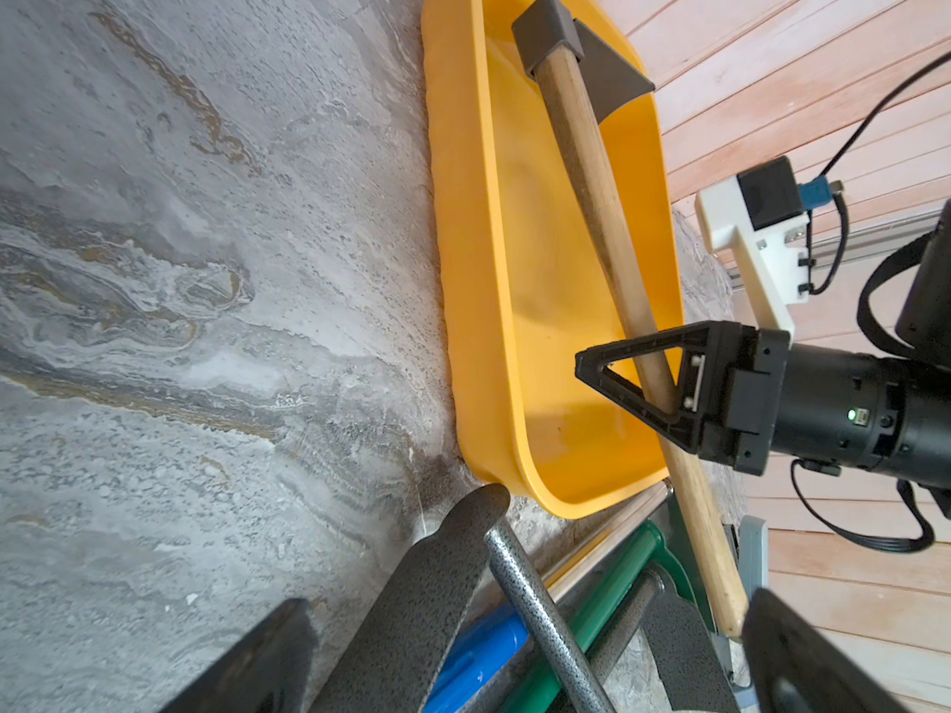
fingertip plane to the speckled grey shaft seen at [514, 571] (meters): 0.105
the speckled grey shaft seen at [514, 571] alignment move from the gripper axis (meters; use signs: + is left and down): 0.007, 0.118
